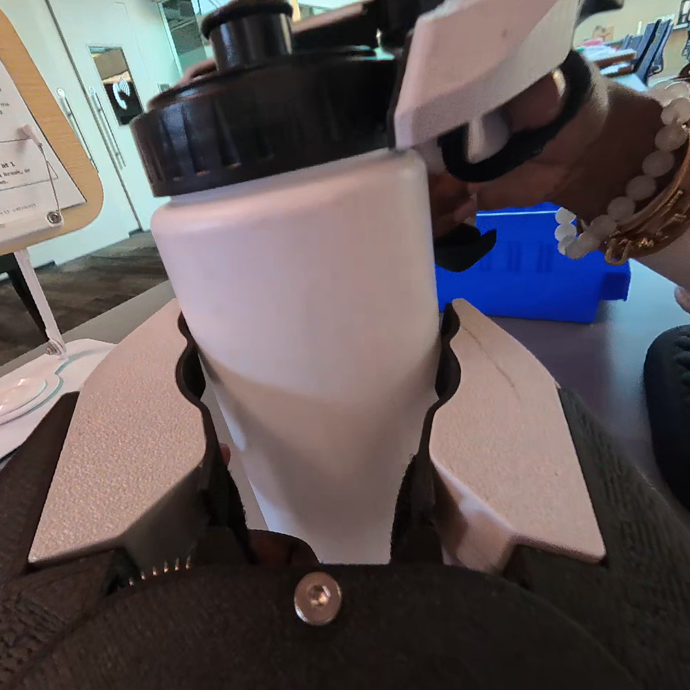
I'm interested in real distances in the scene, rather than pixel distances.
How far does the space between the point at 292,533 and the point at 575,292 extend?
31.0cm

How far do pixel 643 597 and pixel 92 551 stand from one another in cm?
7.7

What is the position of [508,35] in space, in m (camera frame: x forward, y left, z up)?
(0.072, -0.029, 0.057)

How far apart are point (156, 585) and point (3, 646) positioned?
0.063 ft

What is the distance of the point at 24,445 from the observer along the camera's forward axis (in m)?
0.07

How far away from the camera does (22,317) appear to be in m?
2.77

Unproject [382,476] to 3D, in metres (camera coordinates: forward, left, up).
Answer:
(0.112, -0.009, -0.036)

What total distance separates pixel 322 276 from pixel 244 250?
0.02 metres

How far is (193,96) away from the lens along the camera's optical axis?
0.218 ft

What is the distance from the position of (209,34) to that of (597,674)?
12.0 centimetres

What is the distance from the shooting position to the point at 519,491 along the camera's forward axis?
69mm

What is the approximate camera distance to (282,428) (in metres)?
0.10

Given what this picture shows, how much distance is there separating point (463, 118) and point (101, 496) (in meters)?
0.09

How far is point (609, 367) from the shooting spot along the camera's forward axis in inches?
11.84

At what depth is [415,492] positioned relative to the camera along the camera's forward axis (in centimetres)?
7.9

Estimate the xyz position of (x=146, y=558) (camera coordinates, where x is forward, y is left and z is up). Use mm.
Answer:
(63, 32, -34)

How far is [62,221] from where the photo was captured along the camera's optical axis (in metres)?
0.35

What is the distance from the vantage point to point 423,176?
0.287ft
